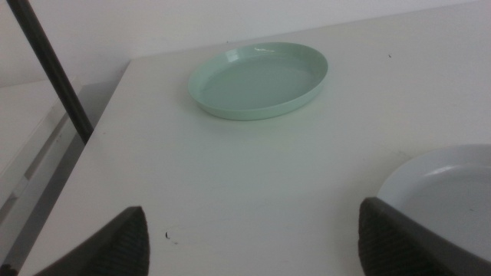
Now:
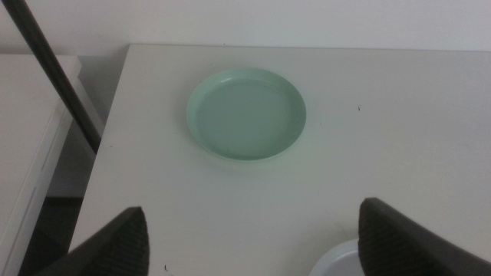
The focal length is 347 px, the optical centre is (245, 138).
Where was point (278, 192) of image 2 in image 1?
[309, 137]
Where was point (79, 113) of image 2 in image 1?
[64, 91]
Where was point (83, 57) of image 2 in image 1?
[86, 86]
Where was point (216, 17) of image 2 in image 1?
[214, 8]
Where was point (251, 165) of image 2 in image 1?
[270, 120]
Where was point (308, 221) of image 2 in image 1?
[358, 156]
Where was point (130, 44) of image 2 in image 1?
[131, 60]
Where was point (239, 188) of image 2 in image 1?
[259, 142]
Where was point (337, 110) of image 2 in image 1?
[364, 61]
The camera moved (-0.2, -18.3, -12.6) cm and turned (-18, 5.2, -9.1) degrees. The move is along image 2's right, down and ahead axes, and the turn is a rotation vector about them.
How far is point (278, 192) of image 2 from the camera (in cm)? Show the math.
In image 1: (309, 137)
Lens distortion: small
Corrected for the turn = (309, 137) rotated by (18, -5.2, 9.1) degrees = (287, 34)
Parallax in y = 34 − 192 = -158 px
Pixels from centre = 34 − 138 = -104 px
Depth = (focal length × move down − pixels from centre × move ahead) ÷ parallax = (347 × (-18.3) − (-104) × (-12.6)) ÷ (-158) = (-6350.1 − 1310.4) ÷ (-158) = -7660.5 ÷ (-158) = 48.5 cm
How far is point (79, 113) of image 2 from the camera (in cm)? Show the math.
In image 1: (64, 91)
Lens distortion: small
Corrected for the turn = (64, 91) rotated by (18, -5.2, 9.1) degrees = (18, -73)
Parallax in y = -73 − 113 = -186 px
Pixels from centre = -73 − 138 = -211 px
Depth = (focal length × move down − pixels from centre × move ahead) ÷ parallax = (347 × (-18.3) − (-211) × (-12.6)) ÷ (-186) = (-6350.1 − 2658.6) ÷ (-186) = -9008.7 ÷ (-186) = 48.4 cm
